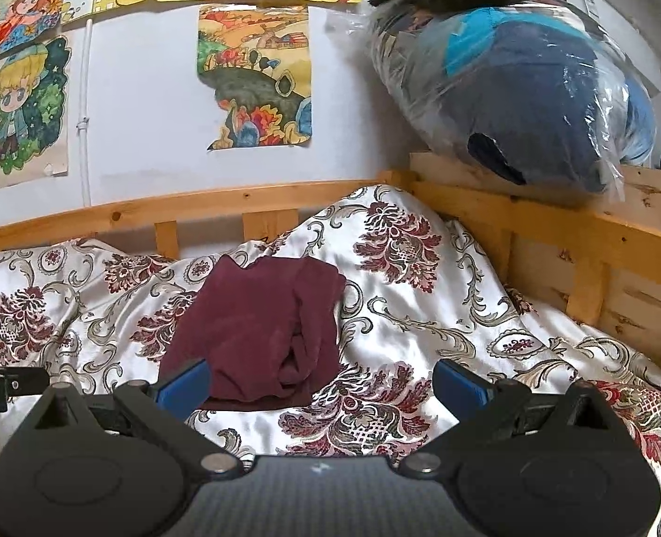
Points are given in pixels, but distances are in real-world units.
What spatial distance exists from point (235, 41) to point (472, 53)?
0.528 meters

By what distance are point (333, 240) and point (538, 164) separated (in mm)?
362

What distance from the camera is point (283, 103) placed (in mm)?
725

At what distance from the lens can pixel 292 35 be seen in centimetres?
68.0

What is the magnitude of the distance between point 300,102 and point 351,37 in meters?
0.211

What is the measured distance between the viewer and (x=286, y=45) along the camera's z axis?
68.3 centimetres

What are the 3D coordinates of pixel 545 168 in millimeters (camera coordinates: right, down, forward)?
(249, -116, 333)

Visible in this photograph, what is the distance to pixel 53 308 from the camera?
18.41 inches

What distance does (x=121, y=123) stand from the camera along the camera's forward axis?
62.6 cm

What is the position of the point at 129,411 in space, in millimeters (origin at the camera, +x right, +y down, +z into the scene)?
(-47, 34, 67)

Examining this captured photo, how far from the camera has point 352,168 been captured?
0.813 meters

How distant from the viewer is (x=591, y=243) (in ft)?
1.117

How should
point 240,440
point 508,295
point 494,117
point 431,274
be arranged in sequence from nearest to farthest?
point 240,440, point 494,117, point 508,295, point 431,274

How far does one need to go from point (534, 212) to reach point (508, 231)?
0.252 feet

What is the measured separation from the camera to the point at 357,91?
763 mm

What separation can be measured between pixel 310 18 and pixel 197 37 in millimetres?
270

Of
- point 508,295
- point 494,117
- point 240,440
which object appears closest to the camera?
point 240,440

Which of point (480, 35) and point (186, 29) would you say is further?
point (186, 29)

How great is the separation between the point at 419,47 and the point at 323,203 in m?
0.384

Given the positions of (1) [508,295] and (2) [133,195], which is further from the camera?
(2) [133,195]

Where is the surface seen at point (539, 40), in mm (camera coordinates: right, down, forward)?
(272, -297, 315)

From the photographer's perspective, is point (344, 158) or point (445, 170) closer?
point (445, 170)

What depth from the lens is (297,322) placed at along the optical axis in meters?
0.393
